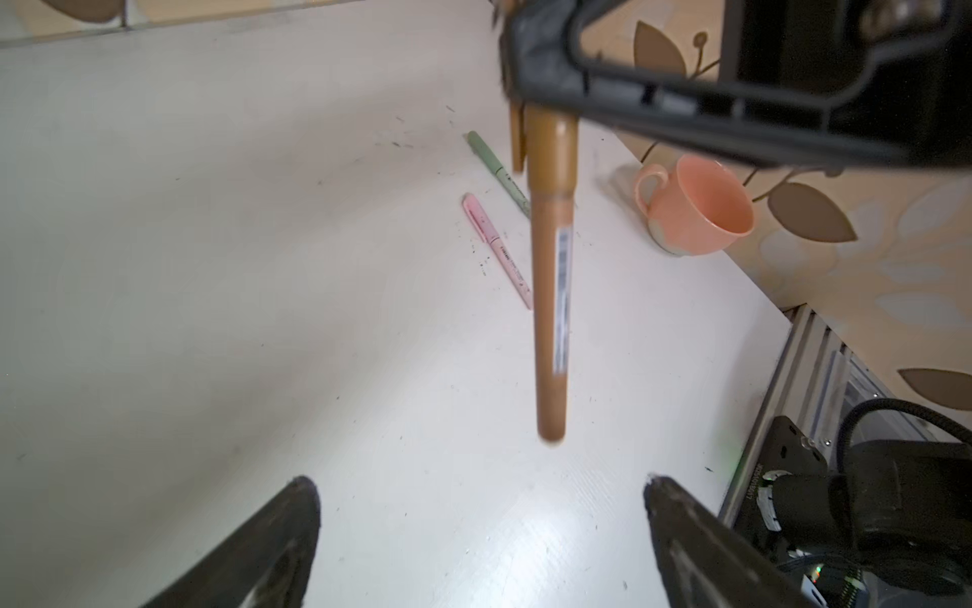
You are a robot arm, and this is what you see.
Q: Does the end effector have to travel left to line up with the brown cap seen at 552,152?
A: nope
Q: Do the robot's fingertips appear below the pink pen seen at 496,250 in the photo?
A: Yep.
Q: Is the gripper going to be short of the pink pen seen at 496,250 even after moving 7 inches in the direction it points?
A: yep
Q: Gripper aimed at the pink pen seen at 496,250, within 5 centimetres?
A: yep
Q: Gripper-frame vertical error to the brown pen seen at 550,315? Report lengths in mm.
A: It's 41 millimetres up.
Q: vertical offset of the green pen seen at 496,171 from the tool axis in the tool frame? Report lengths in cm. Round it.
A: Move 4 centimetres up.
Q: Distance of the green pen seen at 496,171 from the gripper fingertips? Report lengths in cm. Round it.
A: About 36 centimetres straight-line.
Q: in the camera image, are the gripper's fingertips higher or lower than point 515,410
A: The gripper's fingertips are lower in the camera image.
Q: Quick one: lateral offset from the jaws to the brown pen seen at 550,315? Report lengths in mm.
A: Best guess: 20 millimetres to the right.
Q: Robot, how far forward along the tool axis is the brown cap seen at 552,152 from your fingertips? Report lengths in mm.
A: 27 millimetres more.
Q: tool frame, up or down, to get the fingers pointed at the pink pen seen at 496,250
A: It's down in the gripper's frame.
